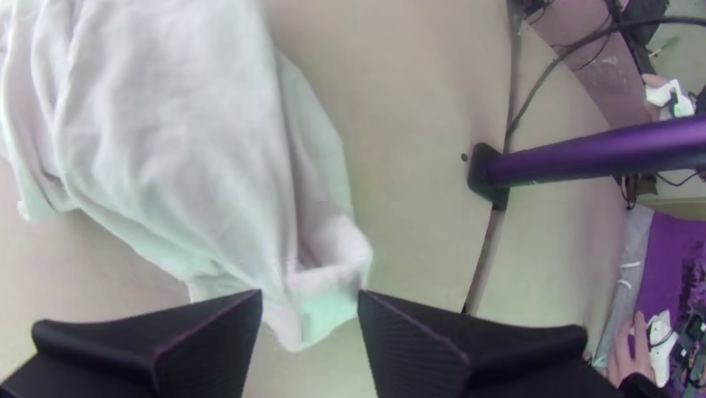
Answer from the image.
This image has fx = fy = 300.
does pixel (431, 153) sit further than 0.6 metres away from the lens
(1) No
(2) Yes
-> (1)
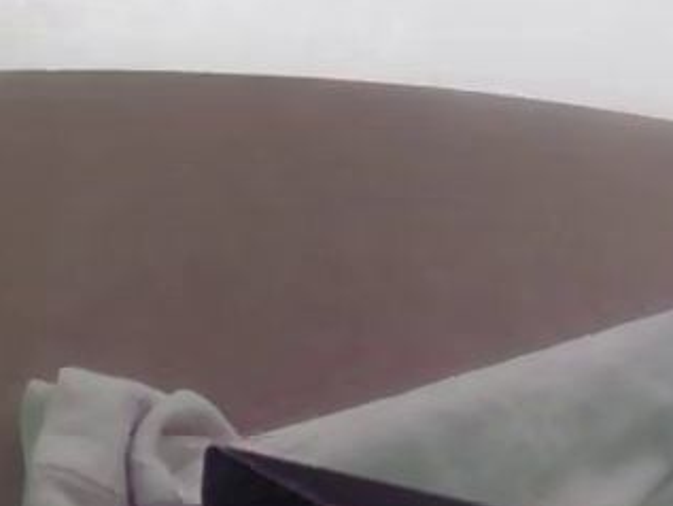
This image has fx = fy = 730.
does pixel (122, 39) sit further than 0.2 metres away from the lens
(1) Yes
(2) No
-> (1)
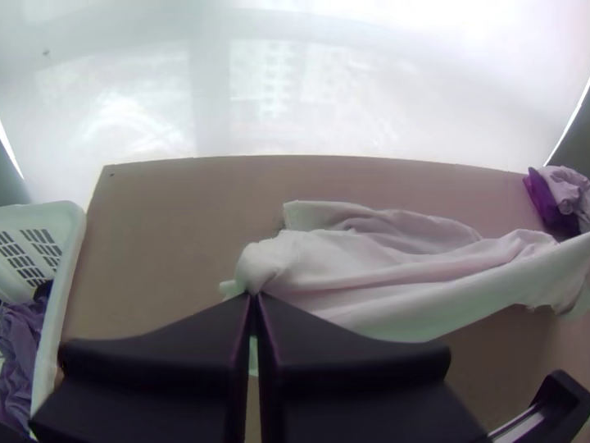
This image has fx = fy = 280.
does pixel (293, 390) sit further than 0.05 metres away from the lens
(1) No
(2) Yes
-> (1)
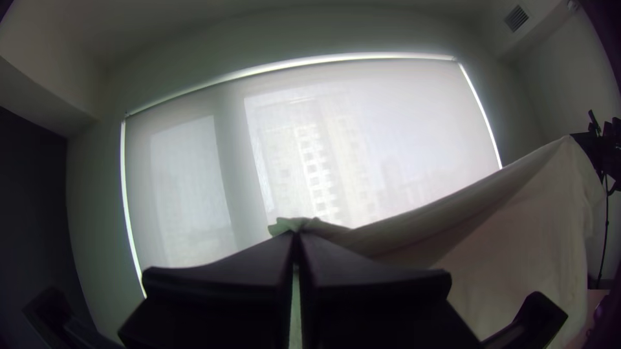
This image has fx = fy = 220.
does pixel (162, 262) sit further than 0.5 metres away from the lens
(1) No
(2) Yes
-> (2)
